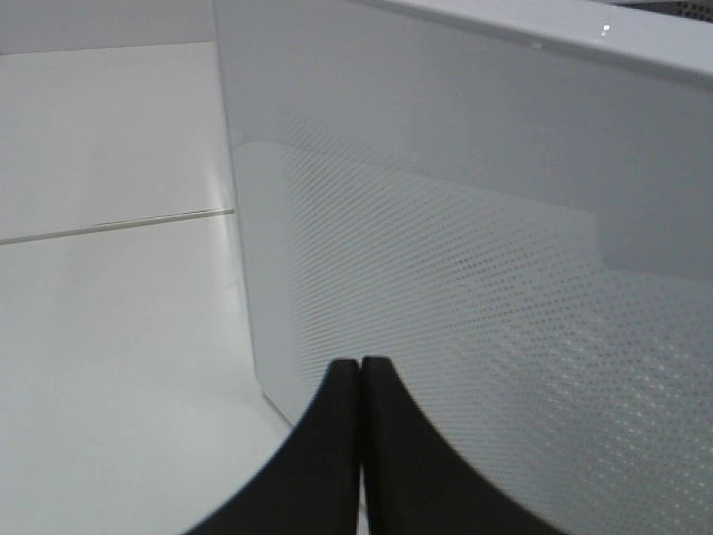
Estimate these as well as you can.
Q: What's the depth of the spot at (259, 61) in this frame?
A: 194 millimeters
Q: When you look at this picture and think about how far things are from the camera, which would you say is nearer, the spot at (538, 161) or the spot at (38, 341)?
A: the spot at (538, 161)
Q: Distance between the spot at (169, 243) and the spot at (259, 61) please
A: 336 millimeters
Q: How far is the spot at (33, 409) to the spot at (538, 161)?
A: 359 millimeters
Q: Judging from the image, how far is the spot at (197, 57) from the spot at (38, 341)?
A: 621 millimeters
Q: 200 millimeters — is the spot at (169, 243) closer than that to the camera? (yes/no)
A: no
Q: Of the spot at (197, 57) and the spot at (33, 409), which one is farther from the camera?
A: the spot at (197, 57)
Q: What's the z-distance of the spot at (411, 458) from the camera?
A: 78 millimeters
